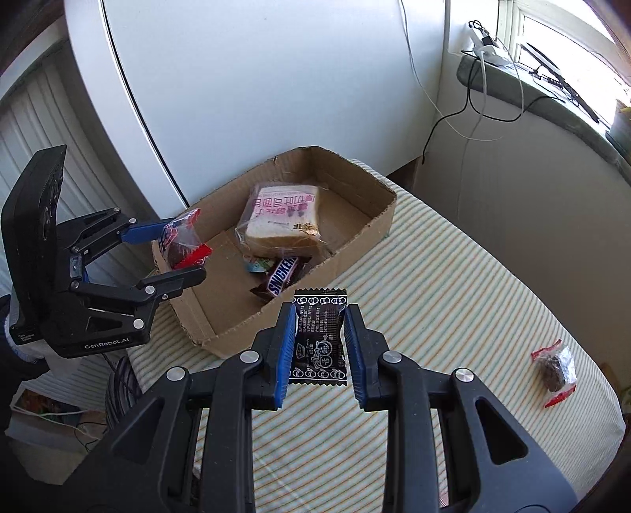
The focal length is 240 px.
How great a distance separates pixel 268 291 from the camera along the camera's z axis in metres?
0.24

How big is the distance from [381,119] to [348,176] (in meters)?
0.21

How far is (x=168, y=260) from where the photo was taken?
0.539ft

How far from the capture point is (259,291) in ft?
0.80

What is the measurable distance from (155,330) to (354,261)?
25.7cm

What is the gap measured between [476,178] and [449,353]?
46.9cm

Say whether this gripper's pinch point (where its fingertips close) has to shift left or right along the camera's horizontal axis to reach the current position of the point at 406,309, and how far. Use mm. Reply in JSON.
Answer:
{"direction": "right", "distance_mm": 94}

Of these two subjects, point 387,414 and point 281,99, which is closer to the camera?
point 387,414

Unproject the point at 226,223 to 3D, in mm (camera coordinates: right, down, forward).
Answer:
(-121, -35, 314)

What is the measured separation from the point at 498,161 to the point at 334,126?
388mm

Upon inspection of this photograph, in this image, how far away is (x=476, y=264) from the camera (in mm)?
256

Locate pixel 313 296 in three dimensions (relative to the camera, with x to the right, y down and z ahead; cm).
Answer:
(-0.1, 2.4, 12.0)

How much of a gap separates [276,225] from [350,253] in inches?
3.13

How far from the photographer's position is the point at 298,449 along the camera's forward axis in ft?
0.54

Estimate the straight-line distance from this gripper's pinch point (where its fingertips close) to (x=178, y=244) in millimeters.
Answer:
120

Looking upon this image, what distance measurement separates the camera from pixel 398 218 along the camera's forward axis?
0.31 meters

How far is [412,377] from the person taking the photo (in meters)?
0.06

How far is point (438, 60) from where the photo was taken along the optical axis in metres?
0.39

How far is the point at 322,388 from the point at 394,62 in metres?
0.51

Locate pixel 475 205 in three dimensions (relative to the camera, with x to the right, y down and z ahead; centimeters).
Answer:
(40.9, -11.2, 51.9)

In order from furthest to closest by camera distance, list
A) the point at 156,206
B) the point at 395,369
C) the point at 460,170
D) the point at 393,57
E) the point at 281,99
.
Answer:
the point at 460,170, the point at 393,57, the point at 281,99, the point at 156,206, the point at 395,369

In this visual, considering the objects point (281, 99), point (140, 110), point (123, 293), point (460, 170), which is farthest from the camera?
point (460, 170)

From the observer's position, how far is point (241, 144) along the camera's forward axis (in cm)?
28.7

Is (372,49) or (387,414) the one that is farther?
(372,49)

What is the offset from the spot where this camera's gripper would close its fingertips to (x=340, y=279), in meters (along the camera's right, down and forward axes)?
(0.026, -0.003, 0.137)

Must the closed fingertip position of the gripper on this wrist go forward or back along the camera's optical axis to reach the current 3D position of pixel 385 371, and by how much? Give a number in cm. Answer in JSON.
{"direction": "back", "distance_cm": 5.8}

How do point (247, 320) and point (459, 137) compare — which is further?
point (459, 137)
